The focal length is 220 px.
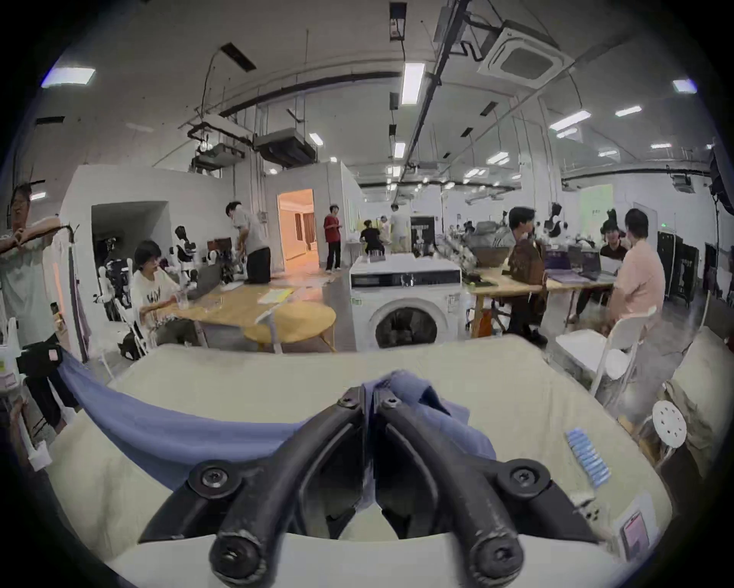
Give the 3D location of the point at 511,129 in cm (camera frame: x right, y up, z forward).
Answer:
(437.5, 496.2, 433.8)

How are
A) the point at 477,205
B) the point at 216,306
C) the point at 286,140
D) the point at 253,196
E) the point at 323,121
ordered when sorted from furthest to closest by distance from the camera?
the point at 477,205 → the point at 323,121 → the point at 253,196 → the point at 286,140 → the point at 216,306

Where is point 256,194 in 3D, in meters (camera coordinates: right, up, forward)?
(-3.054, 2.751, 5.115)

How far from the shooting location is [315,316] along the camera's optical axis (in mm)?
1743

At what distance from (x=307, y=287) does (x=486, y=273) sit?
3583 millimetres

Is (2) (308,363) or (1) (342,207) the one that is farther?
(1) (342,207)

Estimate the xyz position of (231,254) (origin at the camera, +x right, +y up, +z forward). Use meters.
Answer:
(-1.887, 0.558, 2.637)

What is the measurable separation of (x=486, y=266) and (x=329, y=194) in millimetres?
5252

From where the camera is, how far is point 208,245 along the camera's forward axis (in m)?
4.035

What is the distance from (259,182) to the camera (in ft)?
16.956

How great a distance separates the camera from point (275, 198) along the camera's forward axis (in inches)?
217.20

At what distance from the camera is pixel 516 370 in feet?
2.063

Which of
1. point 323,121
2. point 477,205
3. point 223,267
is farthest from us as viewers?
point 477,205

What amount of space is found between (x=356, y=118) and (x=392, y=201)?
3246mm

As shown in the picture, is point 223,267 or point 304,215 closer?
point 223,267

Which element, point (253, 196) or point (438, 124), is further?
point (438, 124)

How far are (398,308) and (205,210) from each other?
5505mm

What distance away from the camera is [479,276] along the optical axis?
3.739 ft

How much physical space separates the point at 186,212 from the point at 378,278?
16.738 feet

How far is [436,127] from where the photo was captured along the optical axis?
20.699 ft

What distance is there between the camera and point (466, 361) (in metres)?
0.745

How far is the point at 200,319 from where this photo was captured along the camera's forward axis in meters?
0.904

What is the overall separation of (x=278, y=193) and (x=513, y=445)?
671.7 centimetres
